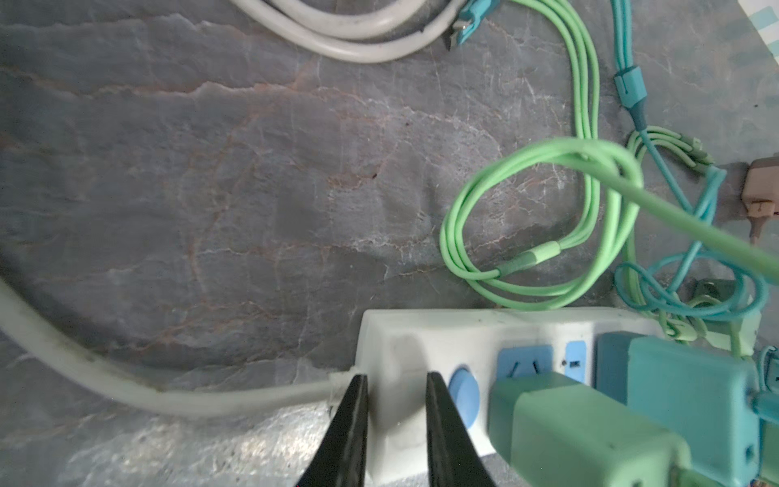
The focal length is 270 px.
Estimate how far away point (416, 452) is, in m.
0.096
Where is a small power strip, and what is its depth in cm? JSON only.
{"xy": [412, 342], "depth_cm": 9.7}
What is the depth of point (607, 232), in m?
0.098
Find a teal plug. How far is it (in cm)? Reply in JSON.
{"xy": [469, 21], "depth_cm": 12.7}
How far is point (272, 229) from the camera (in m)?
0.106
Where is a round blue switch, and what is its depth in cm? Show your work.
Location: (463, 386)
Endpoints: (455, 371), (476, 416)
Span in the image = sqrt((476 - 455)^2 + (416 - 371)^2) = 50 px
Real span: about 1.8 cm
Depth = focal length * real span / span in the image = 270 * 1.8 / 50 = 9.7 cm
